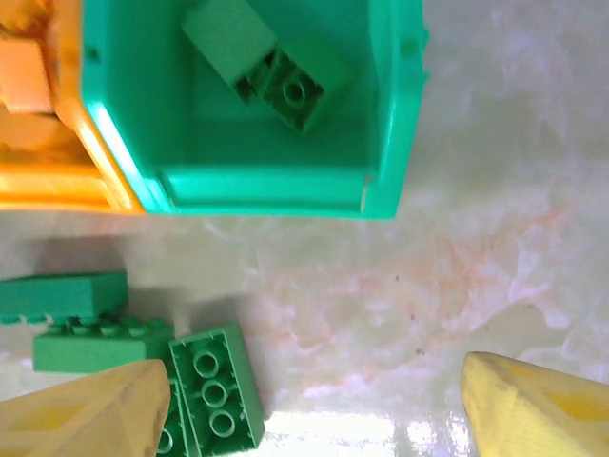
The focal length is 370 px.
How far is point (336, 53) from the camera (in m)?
0.20
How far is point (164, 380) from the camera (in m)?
0.09
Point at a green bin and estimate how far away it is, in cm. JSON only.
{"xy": [400, 124], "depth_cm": 13.0}
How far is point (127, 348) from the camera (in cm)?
18.6
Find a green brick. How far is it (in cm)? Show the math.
Pixel: (214, 390)
Opposite edges: (185, 401), (253, 383)
Size in pixels = √((253 - 185)² + (401 - 383)²) = 70 px
Actual size ≈ 3.6 cm
Depth = focal length · actual size / size in pixels = 370 · 3.6 / 70 = 19.0 cm
